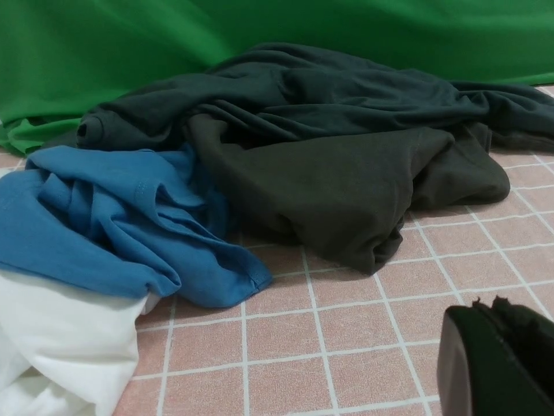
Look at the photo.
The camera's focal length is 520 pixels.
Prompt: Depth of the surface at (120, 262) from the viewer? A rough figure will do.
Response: Approximately 0.32m.

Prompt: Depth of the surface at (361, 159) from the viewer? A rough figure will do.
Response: Approximately 0.41m.

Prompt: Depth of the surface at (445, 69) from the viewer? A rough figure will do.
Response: Approximately 0.63m.

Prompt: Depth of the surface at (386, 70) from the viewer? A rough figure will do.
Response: Approximately 0.56m.

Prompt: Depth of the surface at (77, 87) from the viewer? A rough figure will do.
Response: Approximately 0.60m.

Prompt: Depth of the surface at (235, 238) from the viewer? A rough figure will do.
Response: Approximately 0.43m.

